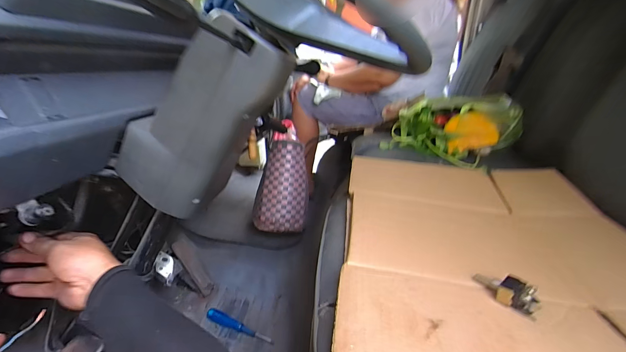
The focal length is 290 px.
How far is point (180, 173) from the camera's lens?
0.40 meters

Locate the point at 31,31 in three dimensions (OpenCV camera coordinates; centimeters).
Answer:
(-25.6, -13.1, 26.6)

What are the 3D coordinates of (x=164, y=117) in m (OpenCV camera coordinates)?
(-0.197, -0.077, 0.386)

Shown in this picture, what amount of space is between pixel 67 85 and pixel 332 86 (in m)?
1.00

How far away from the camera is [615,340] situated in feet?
0.87

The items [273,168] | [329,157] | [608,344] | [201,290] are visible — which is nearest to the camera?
[608,344]

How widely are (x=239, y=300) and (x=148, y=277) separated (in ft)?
1.04

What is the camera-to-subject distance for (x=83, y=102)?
34.7 centimetres

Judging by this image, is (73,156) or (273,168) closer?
(73,156)

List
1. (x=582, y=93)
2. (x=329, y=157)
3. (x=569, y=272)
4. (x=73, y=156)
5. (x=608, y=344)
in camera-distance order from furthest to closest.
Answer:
(x=329, y=157)
(x=582, y=93)
(x=569, y=272)
(x=73, y=156)
(x=608, y=344)

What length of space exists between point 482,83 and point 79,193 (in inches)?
47.10

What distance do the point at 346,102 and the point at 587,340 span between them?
41.47 inches

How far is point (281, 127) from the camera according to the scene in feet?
2.25

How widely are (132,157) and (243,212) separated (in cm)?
78.1

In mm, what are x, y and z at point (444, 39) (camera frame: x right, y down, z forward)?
(465, -482, 1031)

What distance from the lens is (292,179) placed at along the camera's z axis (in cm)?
93.8

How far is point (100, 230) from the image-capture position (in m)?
0.55

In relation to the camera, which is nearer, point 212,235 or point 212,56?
point 212,56

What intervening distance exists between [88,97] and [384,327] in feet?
1.36

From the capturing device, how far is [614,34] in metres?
0.62

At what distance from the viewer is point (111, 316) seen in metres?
0.35

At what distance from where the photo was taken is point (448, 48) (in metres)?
1.05

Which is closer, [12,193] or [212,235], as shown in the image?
[12,193]
